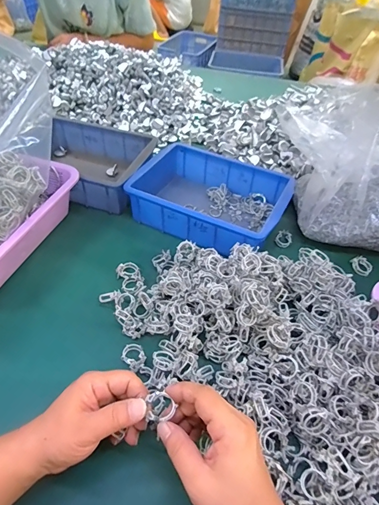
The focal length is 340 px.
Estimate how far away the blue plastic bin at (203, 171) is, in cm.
58.3
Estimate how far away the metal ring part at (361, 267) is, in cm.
53.3
